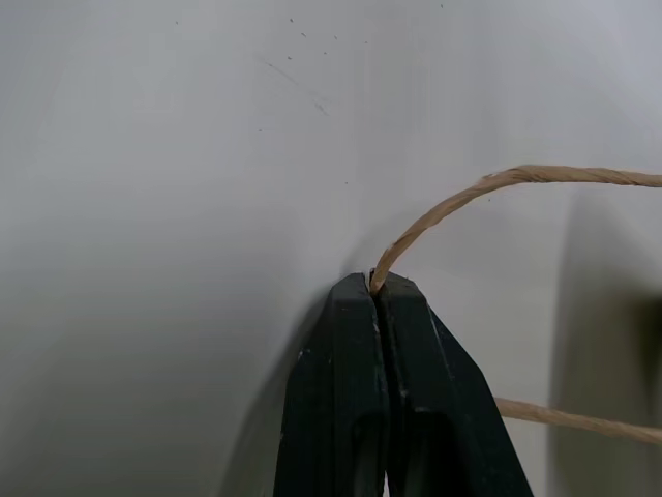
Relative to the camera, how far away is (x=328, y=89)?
0.344 feet

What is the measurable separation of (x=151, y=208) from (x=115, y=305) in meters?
0.02

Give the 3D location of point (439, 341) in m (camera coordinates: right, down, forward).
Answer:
(0.020, 0.016, 0.071)

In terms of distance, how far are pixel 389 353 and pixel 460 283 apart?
0.159ft

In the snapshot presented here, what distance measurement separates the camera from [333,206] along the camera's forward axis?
100mm

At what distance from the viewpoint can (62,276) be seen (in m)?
0.07

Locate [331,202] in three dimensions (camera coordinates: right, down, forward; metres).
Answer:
(0.001, -0.011, 0.100)

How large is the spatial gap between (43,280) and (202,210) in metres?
0.03

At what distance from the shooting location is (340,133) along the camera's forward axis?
104mm

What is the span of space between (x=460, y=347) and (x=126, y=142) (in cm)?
7.4

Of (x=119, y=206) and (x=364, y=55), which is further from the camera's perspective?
(x=364, y=55)

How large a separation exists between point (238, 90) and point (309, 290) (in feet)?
0.16

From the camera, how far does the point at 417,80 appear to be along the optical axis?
0.12 meters

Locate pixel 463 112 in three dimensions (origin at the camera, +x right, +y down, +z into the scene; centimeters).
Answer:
(4.3, -4.2, 12.6)

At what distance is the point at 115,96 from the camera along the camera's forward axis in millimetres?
81

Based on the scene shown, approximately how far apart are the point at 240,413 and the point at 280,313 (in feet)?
0.07

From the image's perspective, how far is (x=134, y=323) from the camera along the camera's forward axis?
7.8 centimetres

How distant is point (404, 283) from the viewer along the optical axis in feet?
0.31

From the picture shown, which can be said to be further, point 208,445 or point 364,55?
point 364,55

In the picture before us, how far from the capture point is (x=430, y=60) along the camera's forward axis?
0.411 ft

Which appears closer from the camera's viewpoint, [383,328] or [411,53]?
[383,328]
